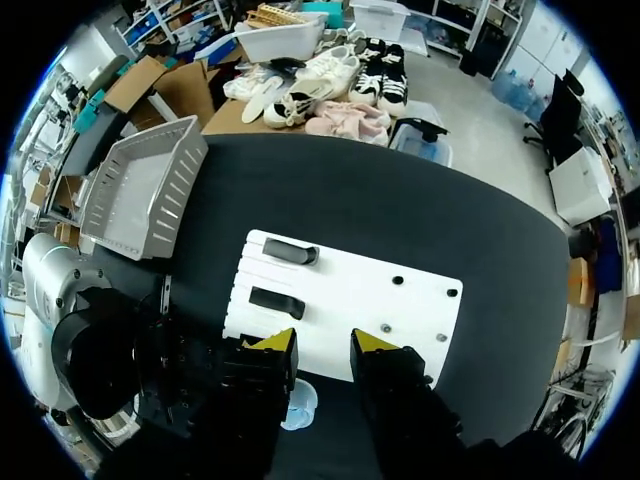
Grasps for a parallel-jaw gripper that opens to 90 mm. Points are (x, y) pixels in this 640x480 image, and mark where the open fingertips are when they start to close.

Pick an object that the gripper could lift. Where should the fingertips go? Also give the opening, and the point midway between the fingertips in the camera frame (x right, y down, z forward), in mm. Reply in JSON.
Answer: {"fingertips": [[288, 271], [297, 238]], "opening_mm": 41, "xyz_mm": [-38, 5, 256]}

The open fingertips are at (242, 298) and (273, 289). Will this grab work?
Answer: No

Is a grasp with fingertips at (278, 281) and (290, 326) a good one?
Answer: Yes

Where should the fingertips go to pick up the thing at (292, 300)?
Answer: [[276, 318], [285, 284]]

